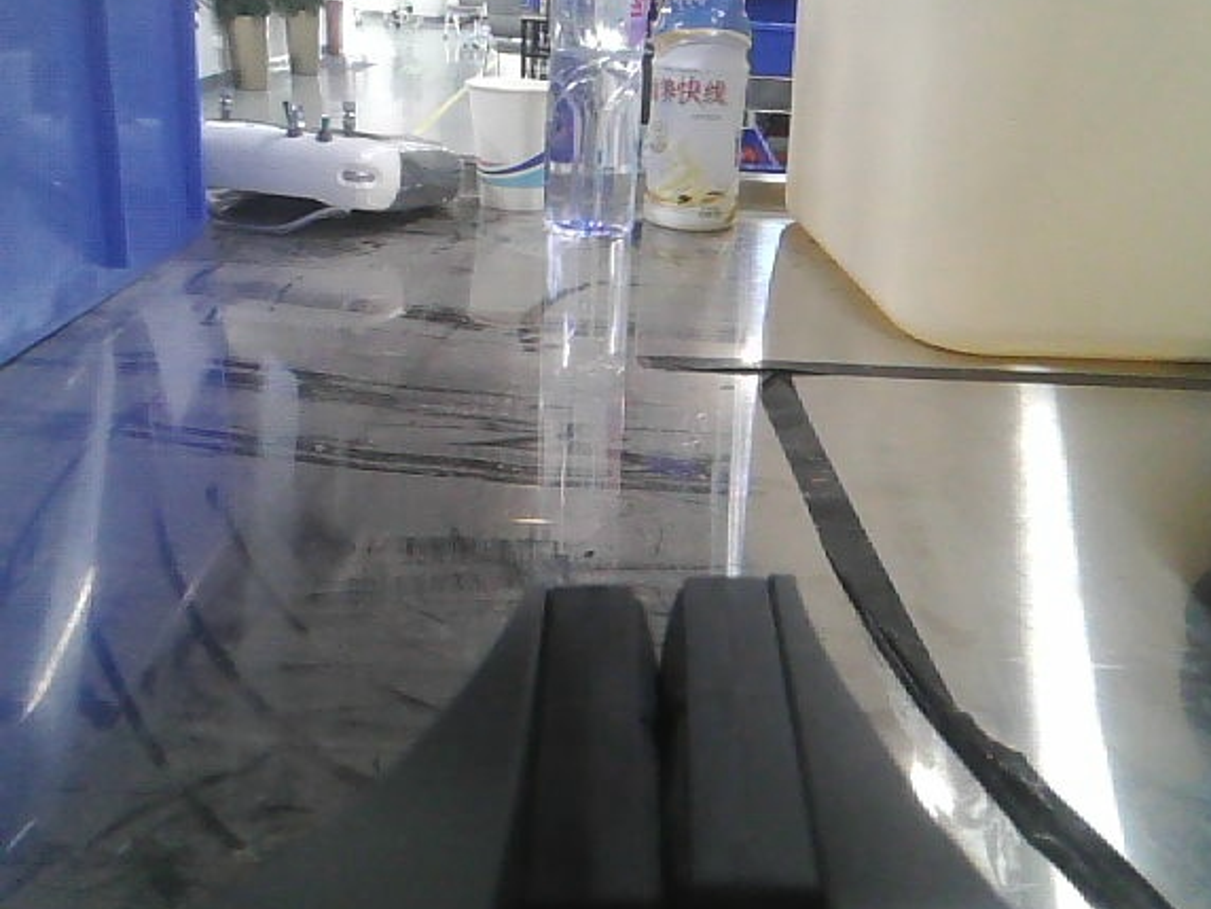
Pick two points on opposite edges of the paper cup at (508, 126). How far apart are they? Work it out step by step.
Actual span ~ 8.5 cm
Edge pixels: (508, 79), (508, 208)
Apparent span = 208 - 79 = 129 px
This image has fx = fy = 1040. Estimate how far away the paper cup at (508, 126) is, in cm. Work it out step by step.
Distance from the camera = focal length * actual span / apparent span = 1040 * 8.5 / 129 = 68.5 cm
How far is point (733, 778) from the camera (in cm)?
7.8
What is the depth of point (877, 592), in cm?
29.4
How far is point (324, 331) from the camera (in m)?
0.458
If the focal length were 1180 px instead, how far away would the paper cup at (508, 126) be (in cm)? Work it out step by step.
Distance from the camera = focal length * actual span / apparent span = 1180 * 8.5 / 129 = 77.8 cm
